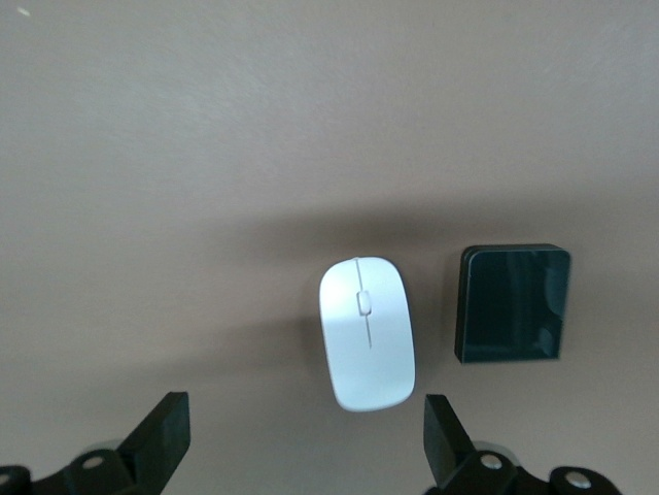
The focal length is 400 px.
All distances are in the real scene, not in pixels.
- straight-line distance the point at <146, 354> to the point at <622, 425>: 0.373 m
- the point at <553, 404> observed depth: 0.311 m
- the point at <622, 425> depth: 0.319 m
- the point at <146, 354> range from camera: 0.278 m
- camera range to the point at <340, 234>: 0.270 m
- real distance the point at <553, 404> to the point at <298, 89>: 0.301 m
